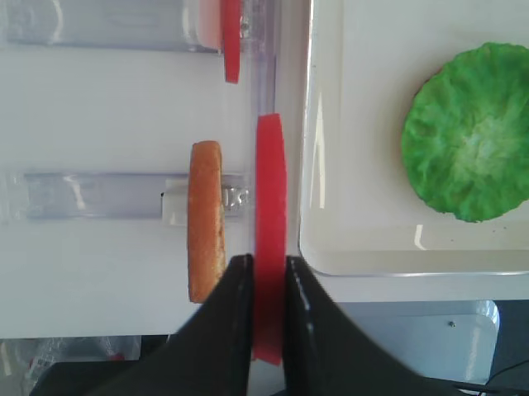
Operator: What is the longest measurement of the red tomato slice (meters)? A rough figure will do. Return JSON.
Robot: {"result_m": 0.07}
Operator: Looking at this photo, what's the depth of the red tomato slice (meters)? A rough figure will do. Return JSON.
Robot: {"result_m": 0.10}
